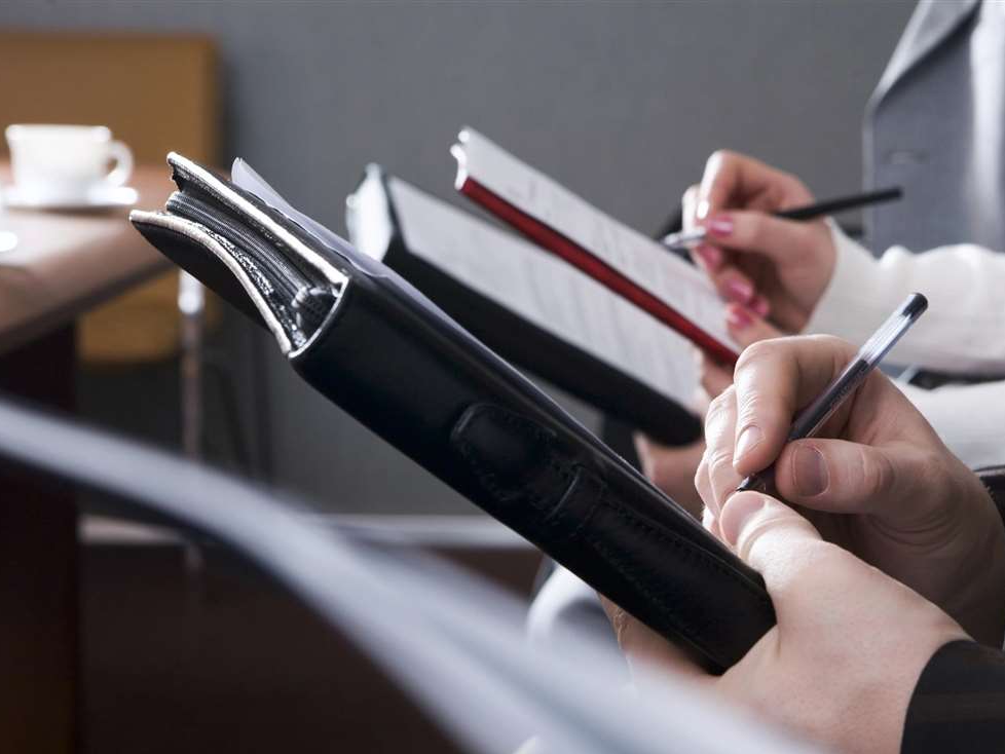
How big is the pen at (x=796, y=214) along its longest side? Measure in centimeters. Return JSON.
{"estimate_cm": 13.3}
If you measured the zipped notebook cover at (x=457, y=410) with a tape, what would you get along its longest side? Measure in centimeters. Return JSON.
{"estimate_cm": 22.4}
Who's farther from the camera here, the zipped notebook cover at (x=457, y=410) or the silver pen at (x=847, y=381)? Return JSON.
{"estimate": "silver pen"}
